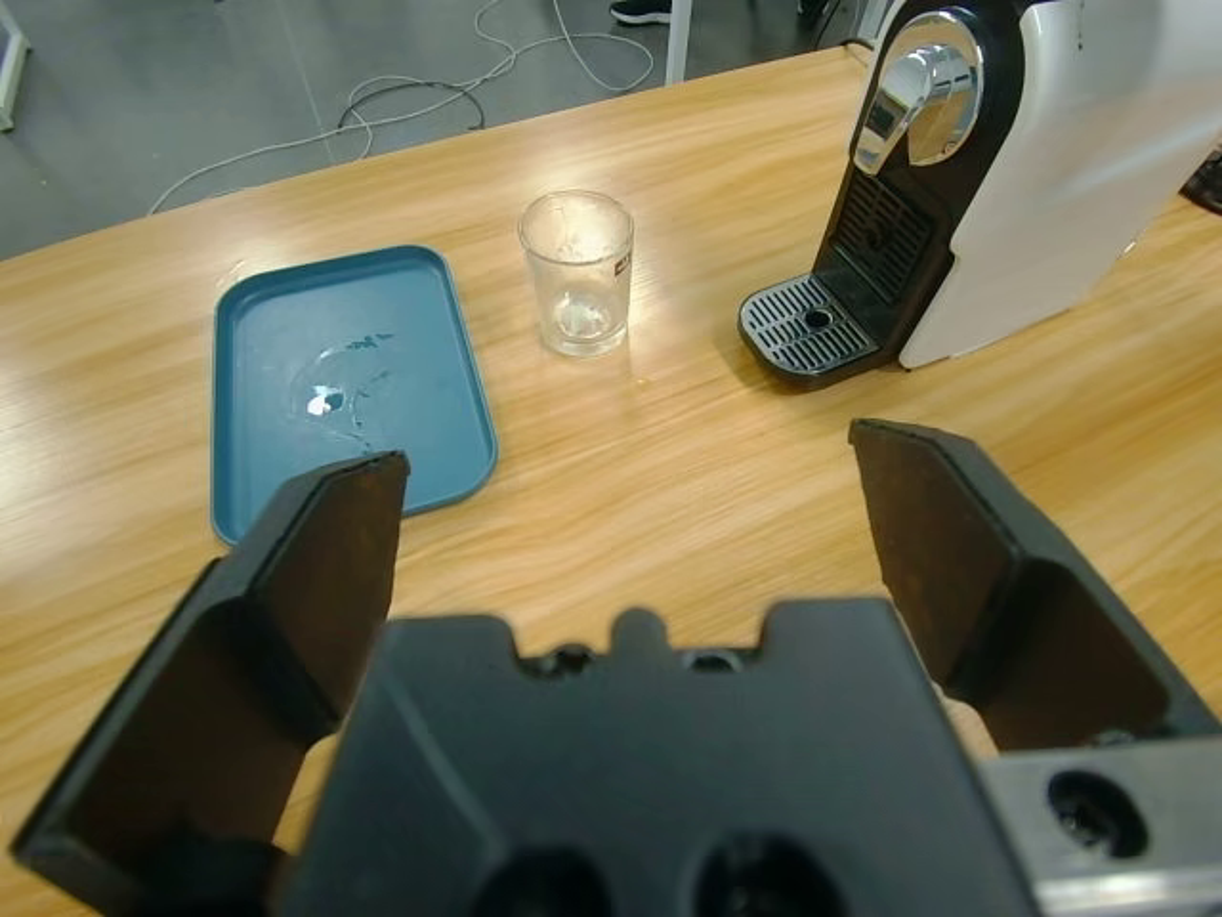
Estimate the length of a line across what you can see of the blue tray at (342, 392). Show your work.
Actual span: about 17.4 cm
Opposite edges: (212, 412), (476, 369)
Span in the image = sqrt((476 - 212)^2 + (412 - 369)^2) = 267 px
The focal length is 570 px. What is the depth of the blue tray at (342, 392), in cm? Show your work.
Distance = focal length * actual span / span in the image = 570 * 17.4 / 267 = 37.1 cm
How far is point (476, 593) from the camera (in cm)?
32.6
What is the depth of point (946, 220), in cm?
30.1
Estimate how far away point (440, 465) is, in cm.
36.5
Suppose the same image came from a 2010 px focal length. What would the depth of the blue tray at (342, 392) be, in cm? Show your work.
Distance = focal length * actual span / span in the image = 2010 * 17.4 / 267 = 131.0 cm
